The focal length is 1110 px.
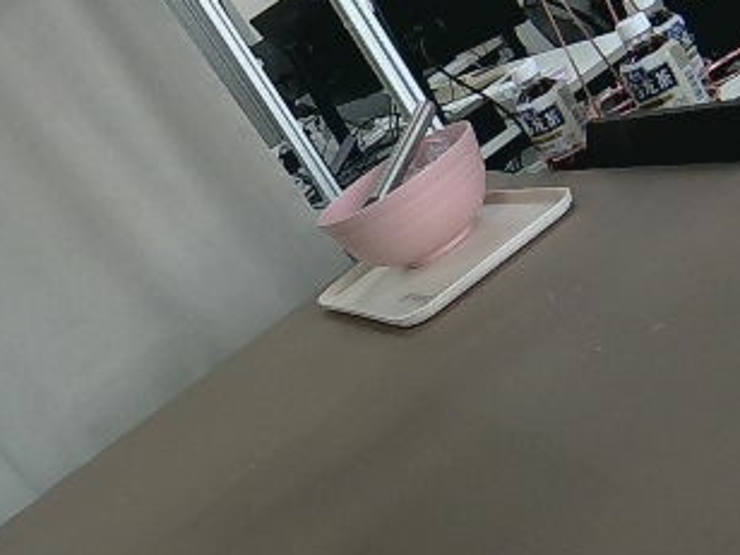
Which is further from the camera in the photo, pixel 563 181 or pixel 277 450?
pixel 563 181

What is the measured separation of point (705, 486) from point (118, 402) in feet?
4.800

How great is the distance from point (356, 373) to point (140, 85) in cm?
102.9

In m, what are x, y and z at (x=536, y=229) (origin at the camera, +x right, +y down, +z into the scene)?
(0.157, -0.045, 1.063)

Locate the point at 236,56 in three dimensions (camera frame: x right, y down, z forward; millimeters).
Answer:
(-235, -389, 1948)

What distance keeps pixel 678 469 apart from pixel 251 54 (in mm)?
1512

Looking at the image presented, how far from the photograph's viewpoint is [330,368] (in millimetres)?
1085

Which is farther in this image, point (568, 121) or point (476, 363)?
point (568, 121)

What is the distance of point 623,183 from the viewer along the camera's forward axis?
105.8 centimetres

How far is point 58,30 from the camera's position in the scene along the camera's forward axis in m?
1.847

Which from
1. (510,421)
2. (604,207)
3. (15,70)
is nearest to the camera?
(510,421)

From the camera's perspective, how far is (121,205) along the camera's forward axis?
1882 millimetres

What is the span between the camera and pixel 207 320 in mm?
1928

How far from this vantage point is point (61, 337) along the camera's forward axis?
1.859 meters

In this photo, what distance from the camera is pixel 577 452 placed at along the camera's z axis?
658 millimetres

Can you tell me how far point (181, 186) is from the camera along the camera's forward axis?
1.910 m

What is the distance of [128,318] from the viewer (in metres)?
1.890

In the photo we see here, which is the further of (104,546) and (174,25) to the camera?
(174,25)

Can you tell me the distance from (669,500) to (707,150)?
1.573 feet

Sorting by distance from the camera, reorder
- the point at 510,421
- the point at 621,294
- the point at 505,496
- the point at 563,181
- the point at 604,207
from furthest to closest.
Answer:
the point at 563,181
the point at 604,207
the point at 621,294
the point at 510,421
the point at 505,496

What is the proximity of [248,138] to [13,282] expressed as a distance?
47.4 centimetres

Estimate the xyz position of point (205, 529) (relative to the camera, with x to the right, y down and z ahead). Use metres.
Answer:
(-0.134, 0.205, 0.894)

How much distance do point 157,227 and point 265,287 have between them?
0.712 feet
